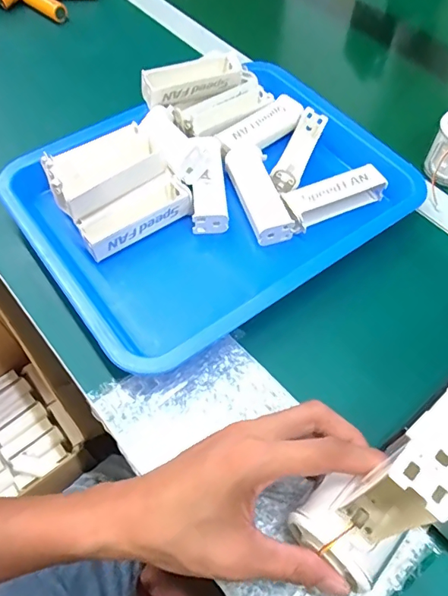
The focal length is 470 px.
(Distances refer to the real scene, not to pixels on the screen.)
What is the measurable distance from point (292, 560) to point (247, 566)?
0.026 m

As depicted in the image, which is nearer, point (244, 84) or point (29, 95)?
point (244, 84)

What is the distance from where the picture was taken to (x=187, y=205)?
0.430 metres

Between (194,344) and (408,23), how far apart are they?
1.014m

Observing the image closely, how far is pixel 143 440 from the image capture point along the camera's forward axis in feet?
1.105

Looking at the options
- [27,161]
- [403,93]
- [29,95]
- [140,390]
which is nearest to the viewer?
[140,390]

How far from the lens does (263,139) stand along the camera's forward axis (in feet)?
1.595

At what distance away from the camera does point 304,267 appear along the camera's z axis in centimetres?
38.3

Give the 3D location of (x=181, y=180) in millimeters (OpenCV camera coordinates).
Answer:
(-39, -107, 425)

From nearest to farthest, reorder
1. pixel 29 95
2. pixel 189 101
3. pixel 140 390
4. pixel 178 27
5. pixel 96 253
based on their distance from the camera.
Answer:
pixel 140 390 → pixel 96 253 → pixel 189 101 → pixel 29 95 → pixel 178 27

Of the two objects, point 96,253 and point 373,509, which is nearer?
point 373,509

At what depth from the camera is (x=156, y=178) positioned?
436 millimetres

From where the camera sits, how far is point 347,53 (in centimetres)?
114.8

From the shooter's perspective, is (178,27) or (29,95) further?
(178,27)

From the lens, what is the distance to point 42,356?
0.750 metres

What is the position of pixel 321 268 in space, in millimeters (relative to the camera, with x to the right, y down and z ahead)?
(80, -25, 385)

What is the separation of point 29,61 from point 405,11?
77.7cm

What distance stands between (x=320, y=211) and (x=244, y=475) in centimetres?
26.7

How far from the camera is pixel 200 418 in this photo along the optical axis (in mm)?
347

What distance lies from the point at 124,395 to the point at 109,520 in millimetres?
99

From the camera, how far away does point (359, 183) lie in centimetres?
44.4

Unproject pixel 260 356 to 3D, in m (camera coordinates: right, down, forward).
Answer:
(0.031, 0.049, 0.396)

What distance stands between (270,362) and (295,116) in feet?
0.893
